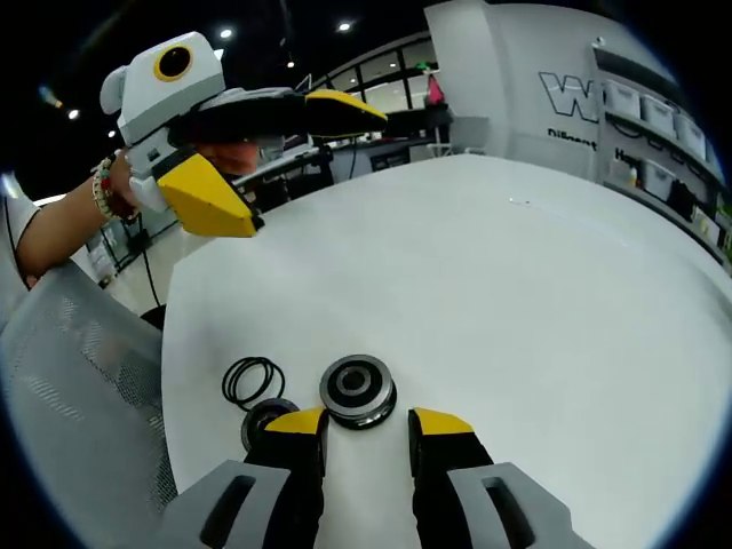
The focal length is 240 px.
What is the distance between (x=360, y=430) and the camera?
12.2 centimetres

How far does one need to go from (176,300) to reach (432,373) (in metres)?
0.359

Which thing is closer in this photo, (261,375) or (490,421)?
(490,421)

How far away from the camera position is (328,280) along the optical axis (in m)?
0.246

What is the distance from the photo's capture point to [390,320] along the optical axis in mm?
188

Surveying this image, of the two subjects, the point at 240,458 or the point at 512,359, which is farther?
the point at 512,359

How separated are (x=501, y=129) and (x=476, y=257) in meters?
2.062

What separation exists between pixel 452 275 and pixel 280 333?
0.165 metres

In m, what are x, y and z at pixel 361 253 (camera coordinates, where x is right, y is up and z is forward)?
(-0.008, 0.044, 0.278)

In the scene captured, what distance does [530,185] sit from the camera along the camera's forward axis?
43.5 centimetres

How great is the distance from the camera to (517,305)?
0.175 metres

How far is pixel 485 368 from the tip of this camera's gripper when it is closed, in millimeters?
74

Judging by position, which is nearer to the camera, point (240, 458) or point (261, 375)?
point (240, 458)

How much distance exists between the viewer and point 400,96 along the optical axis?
2594mm

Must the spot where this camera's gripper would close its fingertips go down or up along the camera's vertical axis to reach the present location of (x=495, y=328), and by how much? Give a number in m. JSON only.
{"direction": "up", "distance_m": 0.034}

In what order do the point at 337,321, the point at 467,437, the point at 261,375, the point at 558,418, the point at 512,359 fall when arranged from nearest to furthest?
the point at 467,437
the point at 558,418
the point at 512,359
the point at 261,375
the point at 337,321

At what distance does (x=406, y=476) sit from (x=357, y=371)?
67 millimetres

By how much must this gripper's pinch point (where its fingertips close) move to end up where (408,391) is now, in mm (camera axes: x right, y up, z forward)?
(20, 0, 13)

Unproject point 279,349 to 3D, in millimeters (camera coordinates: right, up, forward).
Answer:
(-72, -47, 181)

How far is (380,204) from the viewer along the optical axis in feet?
1.354

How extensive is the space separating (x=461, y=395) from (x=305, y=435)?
94mm

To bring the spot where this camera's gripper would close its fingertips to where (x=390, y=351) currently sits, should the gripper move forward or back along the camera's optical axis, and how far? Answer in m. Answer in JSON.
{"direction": "forward", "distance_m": 0.039}

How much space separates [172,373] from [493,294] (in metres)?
0.312

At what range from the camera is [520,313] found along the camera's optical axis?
0.168 meters

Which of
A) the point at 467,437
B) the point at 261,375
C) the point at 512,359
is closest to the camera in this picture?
the point at 467,437

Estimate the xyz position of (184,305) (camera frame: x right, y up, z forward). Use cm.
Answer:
(-25.3, -2.0, 26.2)

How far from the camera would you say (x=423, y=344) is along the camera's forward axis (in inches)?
6.48
